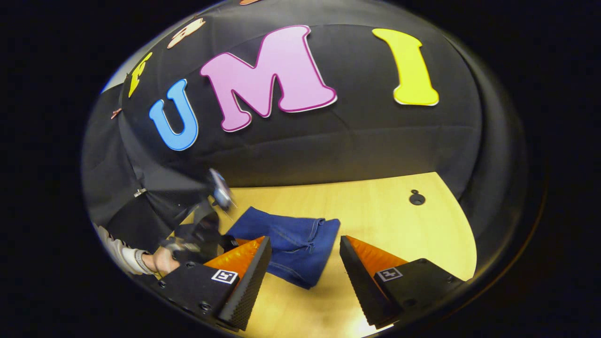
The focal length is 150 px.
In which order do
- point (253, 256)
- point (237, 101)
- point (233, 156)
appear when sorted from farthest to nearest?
point (233, 156)
point (237, 101)
point (253, 256)

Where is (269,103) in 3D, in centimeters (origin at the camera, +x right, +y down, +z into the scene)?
(-8.7, -21.4, 36.5)

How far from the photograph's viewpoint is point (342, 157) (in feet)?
1.513

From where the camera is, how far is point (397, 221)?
34.0 centimetres

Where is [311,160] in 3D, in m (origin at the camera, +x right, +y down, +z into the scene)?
(0.032, -0.046, 0.492)

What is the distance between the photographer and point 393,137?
37.2 cm

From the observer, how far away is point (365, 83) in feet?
0.943

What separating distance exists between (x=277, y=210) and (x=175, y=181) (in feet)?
2.382

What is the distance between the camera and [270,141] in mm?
455

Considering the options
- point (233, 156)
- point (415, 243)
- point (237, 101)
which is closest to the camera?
point (415, 243)

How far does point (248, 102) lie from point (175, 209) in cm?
92.5

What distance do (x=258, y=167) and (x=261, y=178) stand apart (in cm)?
7.3

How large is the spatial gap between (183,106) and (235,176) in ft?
1.361

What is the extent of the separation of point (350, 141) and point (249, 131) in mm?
312

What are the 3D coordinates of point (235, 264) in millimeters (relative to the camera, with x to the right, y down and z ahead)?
(-50, 78, 85)

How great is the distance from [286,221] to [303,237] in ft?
0.325

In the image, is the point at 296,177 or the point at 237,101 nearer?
the point at 237,101

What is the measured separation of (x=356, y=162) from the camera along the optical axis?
46.8 cm

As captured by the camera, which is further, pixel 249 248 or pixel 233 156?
pixel 233 156

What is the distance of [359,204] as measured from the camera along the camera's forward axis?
0.446 m

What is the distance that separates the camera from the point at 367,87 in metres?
0.292

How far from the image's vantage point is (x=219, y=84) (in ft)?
1.099

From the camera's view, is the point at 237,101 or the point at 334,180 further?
the point at 334,180
